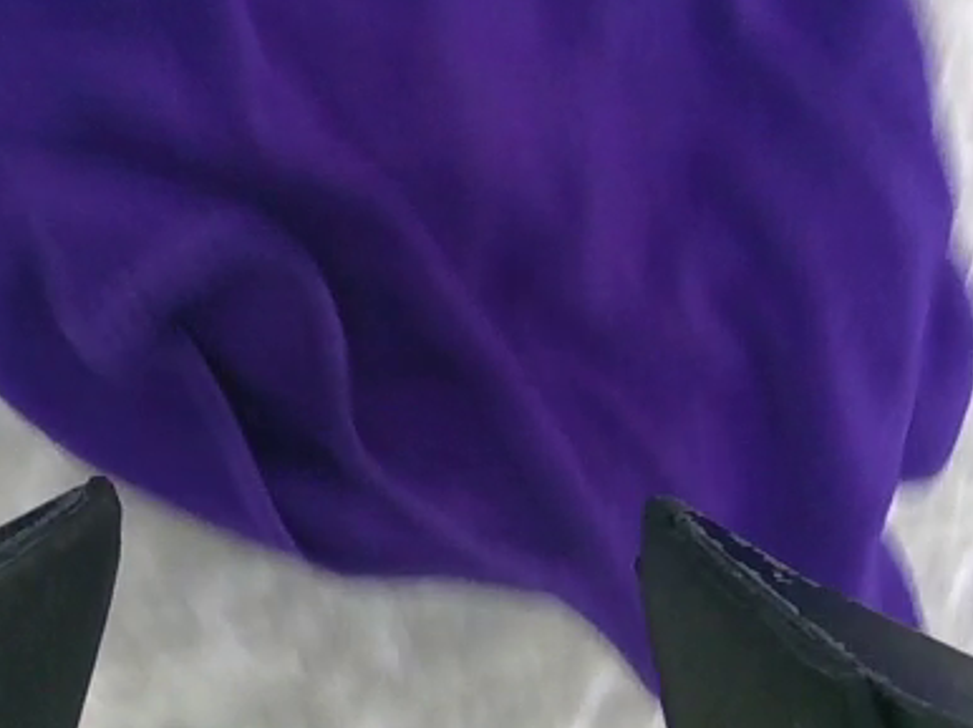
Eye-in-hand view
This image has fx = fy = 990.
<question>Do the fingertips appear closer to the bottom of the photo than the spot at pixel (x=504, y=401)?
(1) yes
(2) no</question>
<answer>(1) yes</answer>
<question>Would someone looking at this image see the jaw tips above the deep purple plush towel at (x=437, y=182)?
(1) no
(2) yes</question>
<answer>(1) no</answer>
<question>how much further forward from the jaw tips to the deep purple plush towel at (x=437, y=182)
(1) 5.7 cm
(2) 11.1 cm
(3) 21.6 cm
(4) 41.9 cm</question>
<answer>(2) 11.1 cm</answer>
